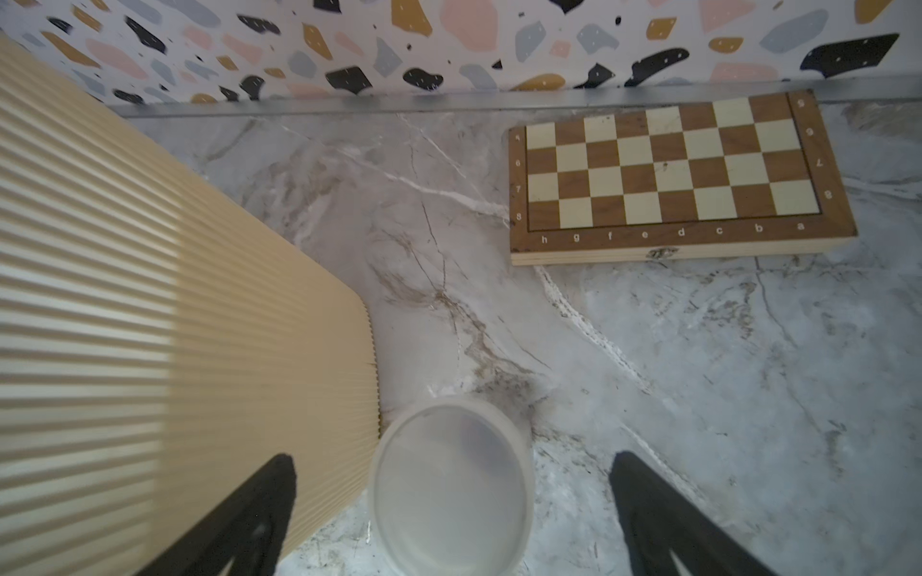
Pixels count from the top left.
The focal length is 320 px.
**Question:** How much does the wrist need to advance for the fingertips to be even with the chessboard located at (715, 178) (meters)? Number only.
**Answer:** 0.201

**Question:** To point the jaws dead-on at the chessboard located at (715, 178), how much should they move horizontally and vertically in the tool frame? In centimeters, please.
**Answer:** right 20.3, up 4.5

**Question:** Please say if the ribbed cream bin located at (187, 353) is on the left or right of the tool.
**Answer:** left

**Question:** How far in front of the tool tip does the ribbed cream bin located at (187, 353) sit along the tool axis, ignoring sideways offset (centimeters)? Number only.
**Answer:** 3.3

